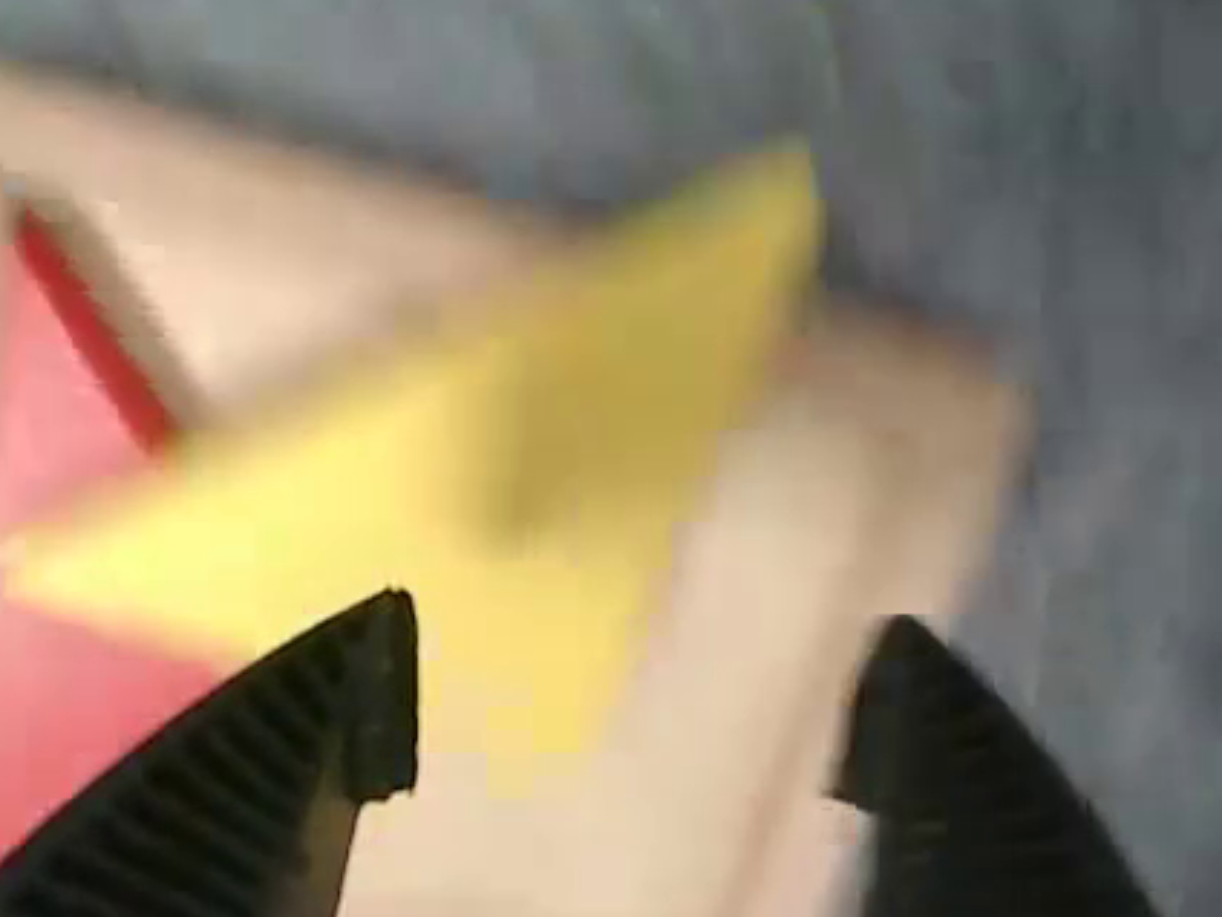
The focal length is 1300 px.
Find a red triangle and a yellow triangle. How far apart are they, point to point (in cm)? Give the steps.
Red triangle: pixel (47, 702), depth ~ 16.3 cm
Yellow triangle: pixel (508, 465), depth ~ 15.0 cm
Offset in the image plane ~ 6.5 cm
Depth offset = 16.3 - 15.0 = 1.3 cm
Distance = sqrt(offset in the image plane**2 + depth offset**2) = sqrt(6.5**2 + 1.3**2) = 6.6 cm
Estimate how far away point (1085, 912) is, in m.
0.087
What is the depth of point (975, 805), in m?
0.098
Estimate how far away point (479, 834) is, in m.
0.173
